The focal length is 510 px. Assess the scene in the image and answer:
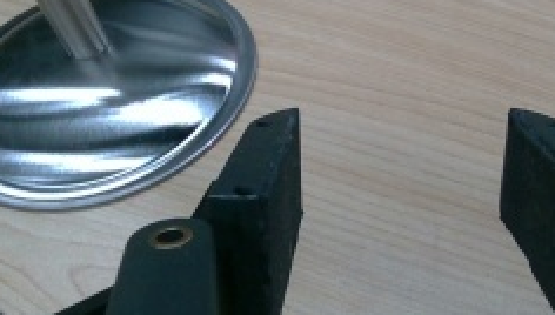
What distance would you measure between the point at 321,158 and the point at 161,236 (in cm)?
14.9

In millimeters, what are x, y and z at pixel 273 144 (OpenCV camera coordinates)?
(0, -2, 92)

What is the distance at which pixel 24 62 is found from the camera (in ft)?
0.853

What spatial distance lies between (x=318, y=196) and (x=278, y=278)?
12.6cm

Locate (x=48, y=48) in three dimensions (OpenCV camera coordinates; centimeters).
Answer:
(-10.8, -5.3, 26.0)

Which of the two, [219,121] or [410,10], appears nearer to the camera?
[219,121]

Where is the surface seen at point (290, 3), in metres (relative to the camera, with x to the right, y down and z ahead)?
(0.008, -0.085, 0.279)

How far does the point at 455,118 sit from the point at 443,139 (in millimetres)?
13

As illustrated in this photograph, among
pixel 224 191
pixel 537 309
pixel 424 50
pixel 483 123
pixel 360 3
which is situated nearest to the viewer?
pixel 224 191

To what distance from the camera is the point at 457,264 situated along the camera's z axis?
0.606 feet

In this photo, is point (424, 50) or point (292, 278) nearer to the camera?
point (292, 278)

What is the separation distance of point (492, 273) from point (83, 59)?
0.202 m

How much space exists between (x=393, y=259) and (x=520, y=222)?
102 millimetres

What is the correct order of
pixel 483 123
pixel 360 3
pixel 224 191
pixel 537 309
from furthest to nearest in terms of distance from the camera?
pixel 360 3 > pixel 483 123 > pixel 537 309 > pixel 224 191

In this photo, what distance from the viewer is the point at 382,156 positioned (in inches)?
8.47

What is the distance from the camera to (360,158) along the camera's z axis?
0.709ft

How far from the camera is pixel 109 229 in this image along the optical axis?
215mm

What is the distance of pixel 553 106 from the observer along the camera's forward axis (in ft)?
0.710

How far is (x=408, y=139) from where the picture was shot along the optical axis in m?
0.218

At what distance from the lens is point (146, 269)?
6.7cm

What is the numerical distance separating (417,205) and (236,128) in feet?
0.286

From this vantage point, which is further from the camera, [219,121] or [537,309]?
[219,121]

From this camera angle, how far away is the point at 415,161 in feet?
0.695
